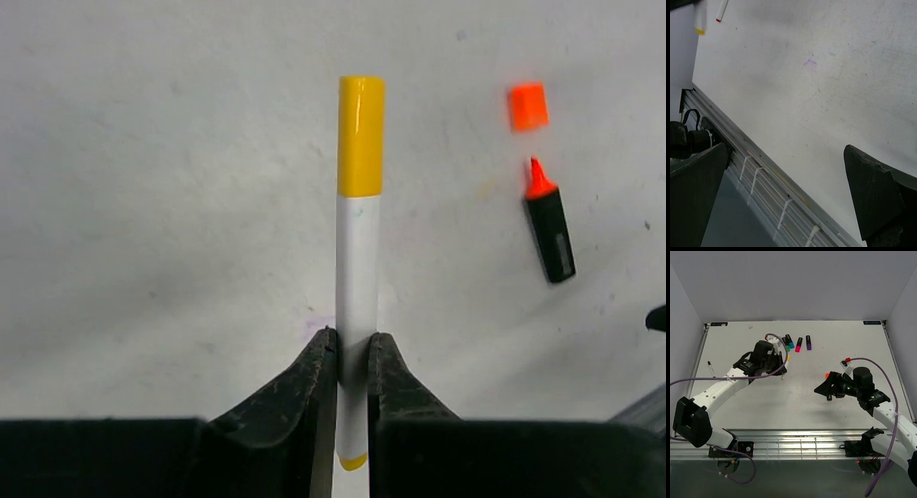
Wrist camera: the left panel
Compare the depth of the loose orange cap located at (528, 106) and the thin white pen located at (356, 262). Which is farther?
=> The loose orange cap.
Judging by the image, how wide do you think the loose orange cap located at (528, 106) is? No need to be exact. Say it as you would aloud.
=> Three centimetres.
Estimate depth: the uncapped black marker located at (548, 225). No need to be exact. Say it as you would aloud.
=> Thirty-six centimetres.
